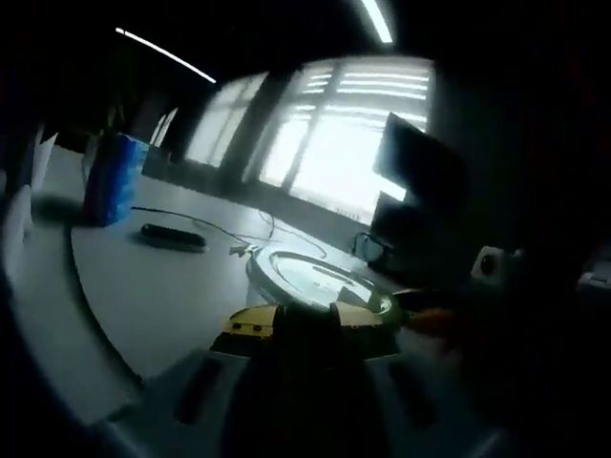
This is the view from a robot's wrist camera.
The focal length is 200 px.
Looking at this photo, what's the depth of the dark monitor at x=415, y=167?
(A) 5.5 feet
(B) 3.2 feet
B
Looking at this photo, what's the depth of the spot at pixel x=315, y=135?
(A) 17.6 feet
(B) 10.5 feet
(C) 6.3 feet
C
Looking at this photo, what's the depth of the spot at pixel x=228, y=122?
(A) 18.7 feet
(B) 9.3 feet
B
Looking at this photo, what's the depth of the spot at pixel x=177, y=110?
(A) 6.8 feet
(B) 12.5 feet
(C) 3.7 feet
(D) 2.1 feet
B
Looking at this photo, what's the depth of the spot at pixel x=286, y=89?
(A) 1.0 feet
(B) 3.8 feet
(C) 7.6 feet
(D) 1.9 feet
C
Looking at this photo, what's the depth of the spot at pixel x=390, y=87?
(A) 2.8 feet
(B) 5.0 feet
B
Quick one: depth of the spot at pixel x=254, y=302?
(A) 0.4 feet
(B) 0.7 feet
B
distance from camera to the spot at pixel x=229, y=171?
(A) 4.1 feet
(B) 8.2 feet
B
